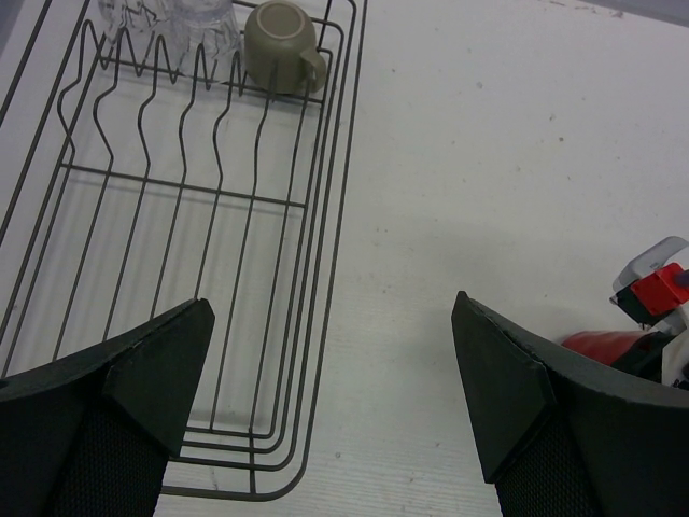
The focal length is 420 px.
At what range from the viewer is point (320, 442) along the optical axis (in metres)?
0.337

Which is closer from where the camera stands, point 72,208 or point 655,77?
point 72,208

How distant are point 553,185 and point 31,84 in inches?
20.33

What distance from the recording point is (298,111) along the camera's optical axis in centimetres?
41.5

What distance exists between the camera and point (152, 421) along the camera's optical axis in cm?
10.5

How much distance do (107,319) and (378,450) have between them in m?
0.245

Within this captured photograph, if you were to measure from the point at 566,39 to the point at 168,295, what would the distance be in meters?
0.530

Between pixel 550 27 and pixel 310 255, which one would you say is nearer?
pixel 310 255

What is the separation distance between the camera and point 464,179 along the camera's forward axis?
42.5 cm

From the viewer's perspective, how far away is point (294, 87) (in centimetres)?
38.6

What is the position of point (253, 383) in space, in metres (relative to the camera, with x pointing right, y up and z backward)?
(-0.080, -0.099, -0.341)

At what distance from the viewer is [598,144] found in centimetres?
46.6

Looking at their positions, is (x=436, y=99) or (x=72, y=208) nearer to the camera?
(x=72, y=208)

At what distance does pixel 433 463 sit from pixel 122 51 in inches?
18.70

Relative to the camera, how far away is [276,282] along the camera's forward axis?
36.4 cm

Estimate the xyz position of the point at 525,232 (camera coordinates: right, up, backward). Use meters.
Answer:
(0.175, 0.030, -0.420)

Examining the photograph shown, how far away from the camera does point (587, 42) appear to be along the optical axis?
505 millimetres

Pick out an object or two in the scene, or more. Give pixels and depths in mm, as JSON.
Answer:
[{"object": "rack", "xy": [184, 215], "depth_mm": 369}, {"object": "tan cup", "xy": [278, 45], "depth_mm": 346}, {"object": "tumblers", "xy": [172, 22], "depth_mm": 337}]
